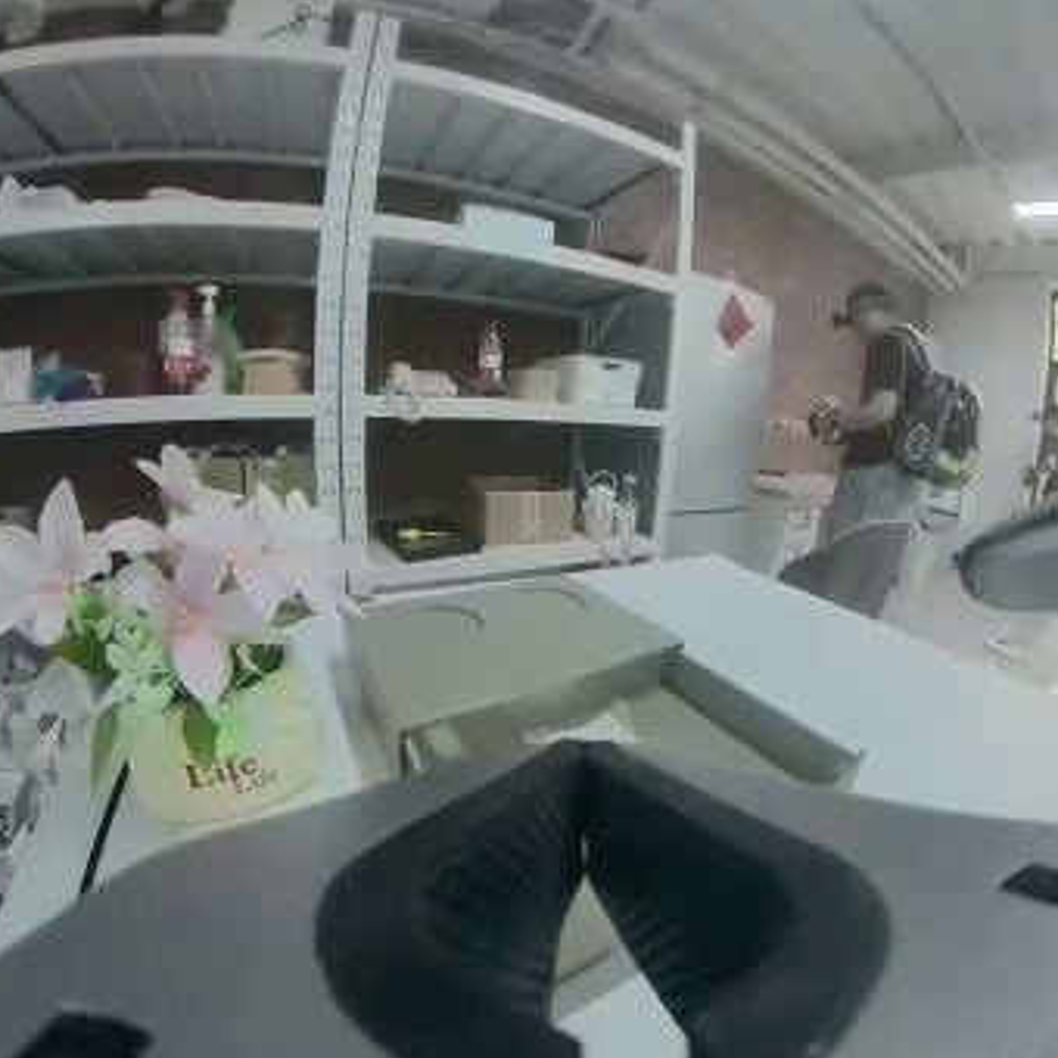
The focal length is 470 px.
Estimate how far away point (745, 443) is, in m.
1.75
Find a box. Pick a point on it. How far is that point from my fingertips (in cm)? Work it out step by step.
Where the fingertips would meet: pixel (597, 734), depth ≈ 11.0 cm
Box: pixel (508, 511), depth ≈ 133.6 cm
Forward = object depth − fingertip depth = 133.6 − 11.0 = 122.6 cm
Right of the fingertips ≈ -17.1 cm
Down from the fingertips ≈ -7.3 cm
Straight-line distance = √(forward² + right² + down²) = √(122.6² + (-17.1)² + (-7.3)²) = 124.0 cm
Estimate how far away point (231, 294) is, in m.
1.26
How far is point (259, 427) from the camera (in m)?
1.35
